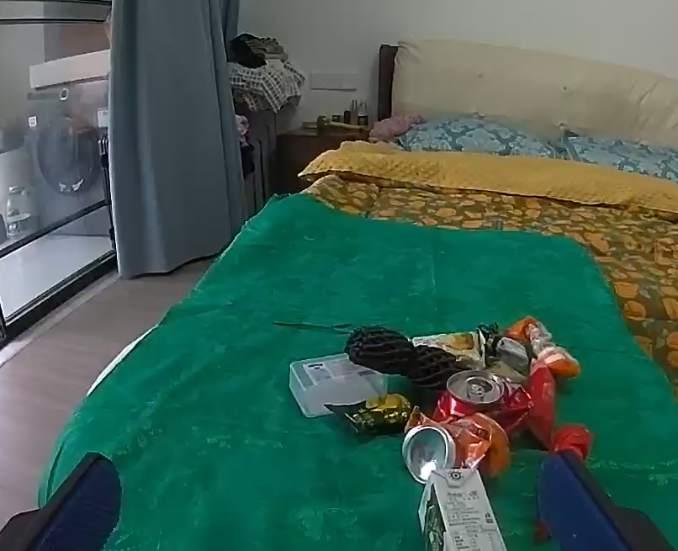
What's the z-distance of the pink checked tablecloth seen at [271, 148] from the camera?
This photo doesn't show any pink checked tablecloth.

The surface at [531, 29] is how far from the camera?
2370 millimetres

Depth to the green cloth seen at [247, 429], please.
472 millimetres

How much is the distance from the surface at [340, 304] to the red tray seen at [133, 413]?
I don't see a red tray.

